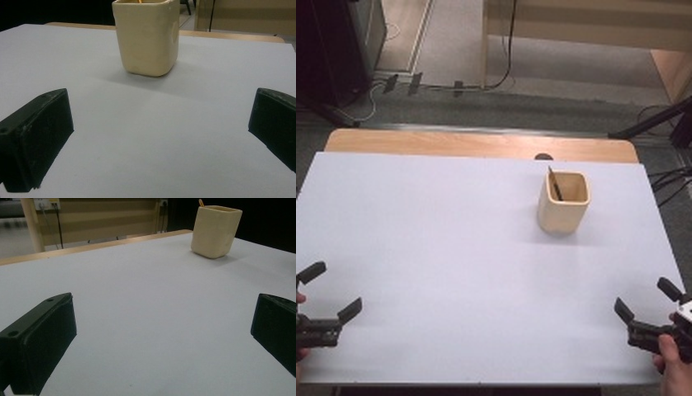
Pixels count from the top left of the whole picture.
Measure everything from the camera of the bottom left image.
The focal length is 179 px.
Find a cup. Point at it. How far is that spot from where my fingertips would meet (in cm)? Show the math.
Where the fingertips would meet: at (160, 300), depth ≈ 11.2 cm
Cup: at (215, 225), depth ≈ 40.4 cm
Ahead = object depth - fingertip depth = 40.4 - 11.2 = 29.2 cm
Right of the fingertips ≈ 15.2 cm
Down from the fingertips ≈ -16.4 cm
Total distance = sqrt(ahead^2 + right^2 + down^2) = sqrt(29.2^2 + 15.2^2 + (-16.4)^2) = 36.8 cm
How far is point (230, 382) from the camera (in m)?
0.177
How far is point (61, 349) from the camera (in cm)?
7.9
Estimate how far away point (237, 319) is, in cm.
25.8
